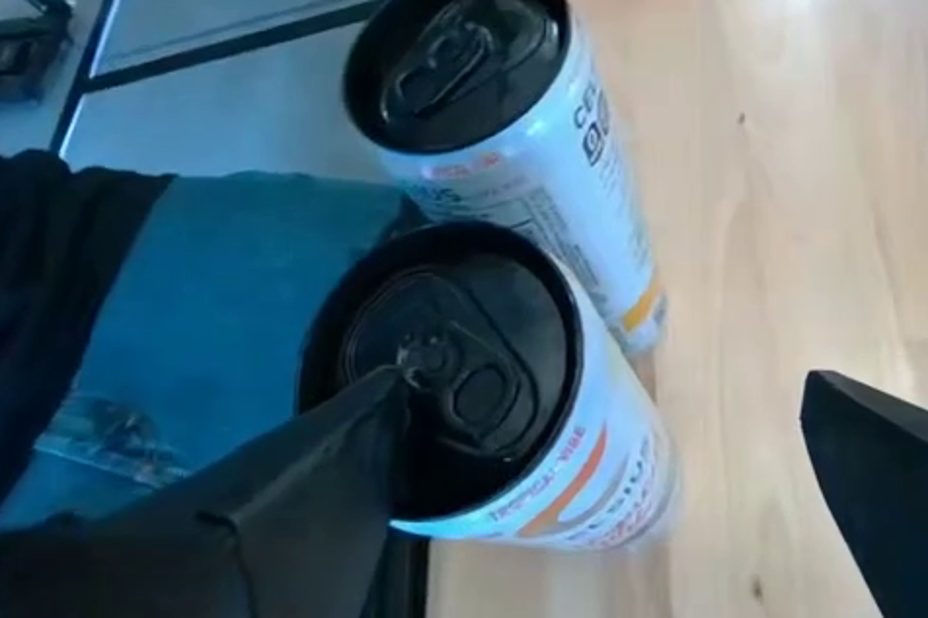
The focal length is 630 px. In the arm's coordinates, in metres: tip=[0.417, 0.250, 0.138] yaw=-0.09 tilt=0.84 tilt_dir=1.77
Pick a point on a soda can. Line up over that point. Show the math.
Soda can: at (476, 104)
Where the gripper would land: (618, 409)
Error right in the picture ≈ -0.021 m
Error up in the picture ≈ 0.058 m
Picture right, in the arm's axes = (cos(yaw), sin(yaw)) = (cos(-0.09), sin(-0.09)) = (0.996, -0.090)
Picture up, in the arm's axes = (-sin(yaw), cos(yaw)) = (0.090, 0.996)
Move = error right × picture right + error up × picture up = -0.021 × (0.996, -0.090) + 0.058 × (0.090, 0.996) = (-0.016, 0.060) m
Goal = tip + move = (0.417, 0.250) + (-0.016, 0.060) = (0.401, 0.310) m
Length of the move = √((-0.016)² + 0.060²) = 0.062 m
Already lined up (within 0.02 m)? 0.062 ≥ 0.02, so no
